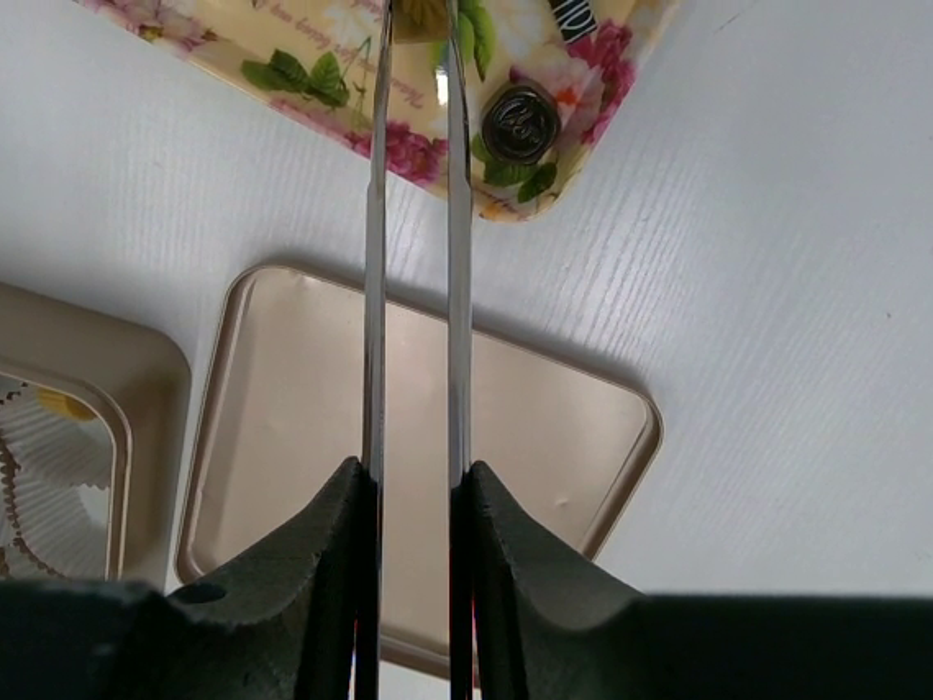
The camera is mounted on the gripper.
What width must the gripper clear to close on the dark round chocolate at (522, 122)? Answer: 2.5 centimeters.
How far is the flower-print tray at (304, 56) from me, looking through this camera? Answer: 21.9 centimeters.
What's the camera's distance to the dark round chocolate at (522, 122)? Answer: 21.0 centimeters.
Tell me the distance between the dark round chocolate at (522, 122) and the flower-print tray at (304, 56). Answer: 7.9 centimeters.
